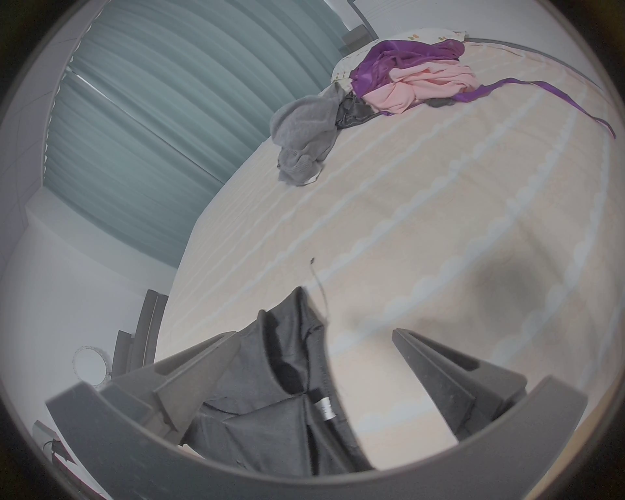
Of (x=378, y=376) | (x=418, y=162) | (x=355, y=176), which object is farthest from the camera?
(x=355, y=176)

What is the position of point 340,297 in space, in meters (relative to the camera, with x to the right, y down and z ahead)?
(0.029, 0.048, 0.169)

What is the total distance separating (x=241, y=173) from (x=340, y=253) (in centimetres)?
94.9

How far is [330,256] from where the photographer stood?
7.93 inches

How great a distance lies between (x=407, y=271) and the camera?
0.453 feet

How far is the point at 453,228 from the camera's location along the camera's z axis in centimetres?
12.4

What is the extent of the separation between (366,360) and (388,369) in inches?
0.82

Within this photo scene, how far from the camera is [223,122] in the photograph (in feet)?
3.495

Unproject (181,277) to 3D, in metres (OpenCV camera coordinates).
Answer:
(-0.679, 0.142, 0.734)

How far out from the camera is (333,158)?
307 millimetres

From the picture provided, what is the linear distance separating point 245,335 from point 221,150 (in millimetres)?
1575

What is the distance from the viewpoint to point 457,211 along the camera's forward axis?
0.415ft

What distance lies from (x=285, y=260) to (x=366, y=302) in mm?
140

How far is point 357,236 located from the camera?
0.190 m

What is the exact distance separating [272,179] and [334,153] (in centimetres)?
21.8

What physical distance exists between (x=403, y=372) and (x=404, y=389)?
0.53 inches

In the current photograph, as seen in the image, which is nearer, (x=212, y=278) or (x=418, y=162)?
(x=418, y=162)

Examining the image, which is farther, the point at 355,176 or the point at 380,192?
the point at 355,176

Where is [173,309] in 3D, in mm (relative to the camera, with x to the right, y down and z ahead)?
(-636, 271, 610)

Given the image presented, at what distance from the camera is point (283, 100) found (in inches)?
41.36

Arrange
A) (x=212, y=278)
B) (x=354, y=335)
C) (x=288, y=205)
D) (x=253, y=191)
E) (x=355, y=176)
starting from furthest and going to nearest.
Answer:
1. (x=253, y=191)
2. (x=212, y=278)
3. (x=288, y=205)
4. (x=355, y=176)
5. (x=354, y=335)

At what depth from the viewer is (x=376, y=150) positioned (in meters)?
0.237

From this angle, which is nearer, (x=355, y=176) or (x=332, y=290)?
(x=332, y=290)
